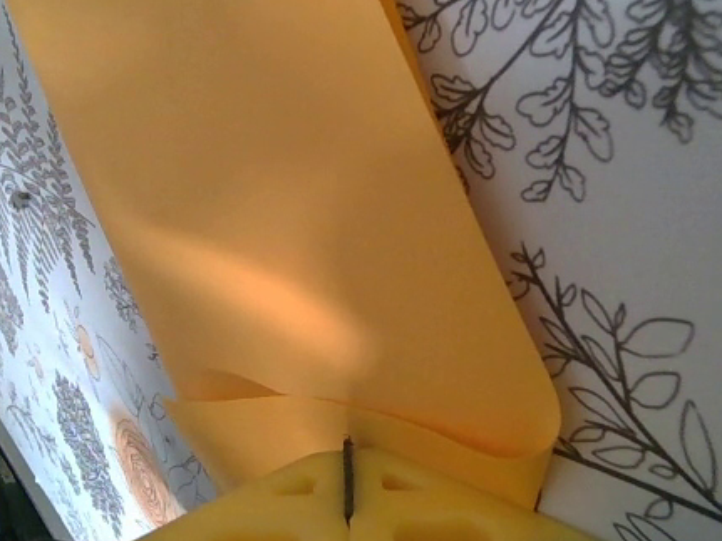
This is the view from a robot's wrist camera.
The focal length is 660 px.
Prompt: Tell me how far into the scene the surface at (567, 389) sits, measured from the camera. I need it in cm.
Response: It's 6 cm away.

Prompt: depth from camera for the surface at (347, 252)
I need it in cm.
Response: It's 8 cm away.

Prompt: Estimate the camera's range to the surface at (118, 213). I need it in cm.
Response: 13 cm, roughly.

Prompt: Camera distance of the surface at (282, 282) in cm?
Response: Approximately 9 cm.

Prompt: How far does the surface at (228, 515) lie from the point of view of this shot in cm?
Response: The camera is 7 cm from the surface at (228, 515).

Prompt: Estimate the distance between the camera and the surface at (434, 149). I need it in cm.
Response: Roughly 7 cm.

